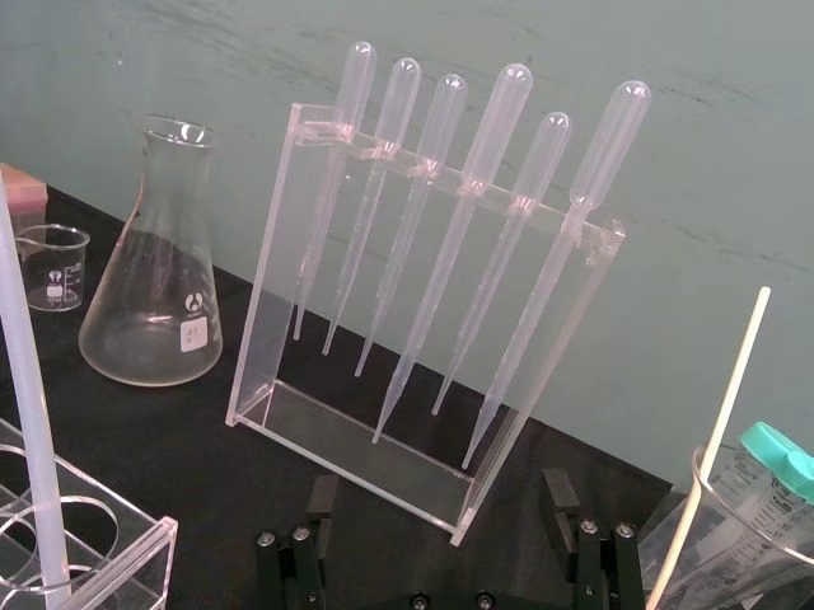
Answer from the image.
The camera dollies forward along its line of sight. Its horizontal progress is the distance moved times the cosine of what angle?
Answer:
Approx. 25 degrees.
